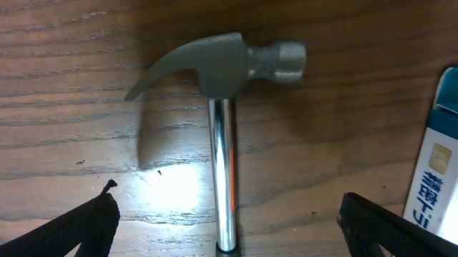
<question>Camera view: the box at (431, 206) left or right of the gripper?</question>
<answer>right</answer>
<question>Find the depth of the box. Round it.</question>
<answer>4in</answer>
